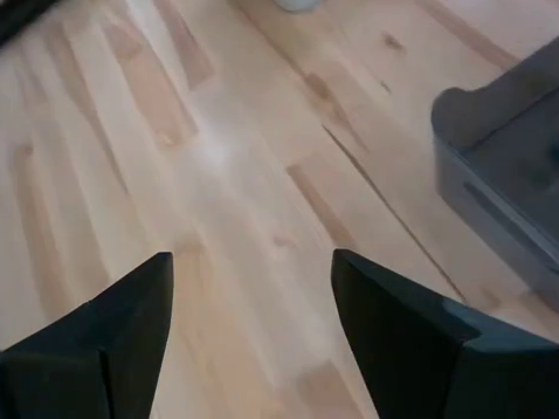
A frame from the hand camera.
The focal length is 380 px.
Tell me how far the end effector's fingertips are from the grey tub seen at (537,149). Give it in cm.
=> Looks like 23 cm.
